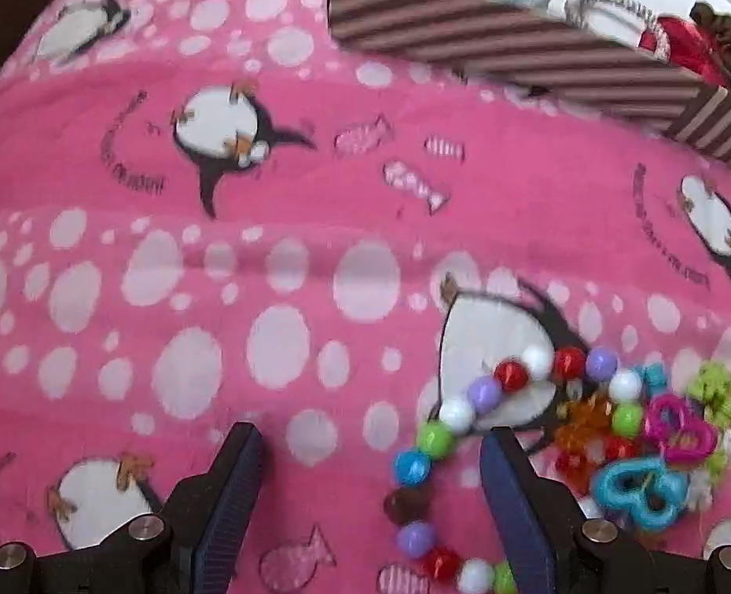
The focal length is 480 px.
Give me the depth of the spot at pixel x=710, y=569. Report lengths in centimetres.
About 5.9 cm.
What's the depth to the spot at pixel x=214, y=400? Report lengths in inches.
About 4.7 in.
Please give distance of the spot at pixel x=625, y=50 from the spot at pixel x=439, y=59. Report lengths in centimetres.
About 7.1 cm.
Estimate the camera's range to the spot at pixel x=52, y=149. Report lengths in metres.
About 0.146 m.
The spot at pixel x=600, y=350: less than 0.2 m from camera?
Yes.
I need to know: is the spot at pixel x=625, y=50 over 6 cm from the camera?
Yes.
